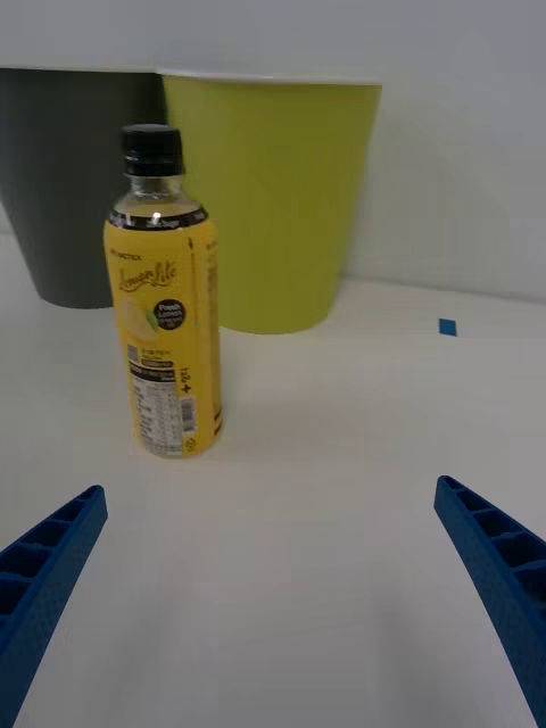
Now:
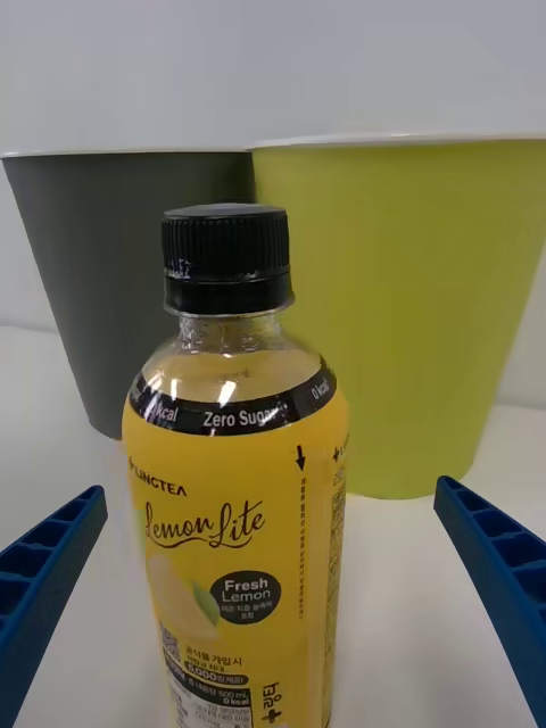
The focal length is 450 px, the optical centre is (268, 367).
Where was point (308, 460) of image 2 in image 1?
[194, 245]
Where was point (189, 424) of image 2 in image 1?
[140, 227]
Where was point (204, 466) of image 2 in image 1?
[148, 245]
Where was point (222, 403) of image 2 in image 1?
[154, 217]
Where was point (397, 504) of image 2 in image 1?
[273, 336]
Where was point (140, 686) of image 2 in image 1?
[111, 423]
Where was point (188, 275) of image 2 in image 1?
[136, 158]
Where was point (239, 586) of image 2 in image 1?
[166, 308]
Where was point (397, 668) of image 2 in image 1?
[262, 407]
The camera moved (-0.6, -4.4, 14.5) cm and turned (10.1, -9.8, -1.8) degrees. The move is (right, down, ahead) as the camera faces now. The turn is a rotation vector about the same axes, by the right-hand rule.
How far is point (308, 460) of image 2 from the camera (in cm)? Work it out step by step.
Match in image 1: (194, 245)
Lens distortion: small
Without the rotation = (194, 245) rotated by (-10.1, 9.8, 1.8) degrees = (275, 327)
Disparity in y = 327 - 460 = -133 px
Pixels from centre = 327 - 367 = -40 px
Depth = (focal length * move down - pixels from centre * move ahead) / disparity = (450 * (-4.4) - (-40) * 14.5) / (-133) = (-1980 - (-580)) / (-133) = -1400 / (-133) = 10.5 cm
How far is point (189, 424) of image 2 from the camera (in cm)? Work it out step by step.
Match in image 1: (140, 227)
Lens distortion: small
Without the rotation = (140, 227) rotated by (-10.1, 9.8, 1.8) degrees = (226, 311)
Disparity in y = 311 - 424 = -113 px
Pixels from centre = 311 - 367 = -56 px
Depth = (focal length * move down - pixels from centre * move ahead) / disparity = (450 * (-4.4) - (-56) * 14.5) / (-113) = (-1980 - (-812)) / (-113) = -1168 / (-113) = 10.3 cm
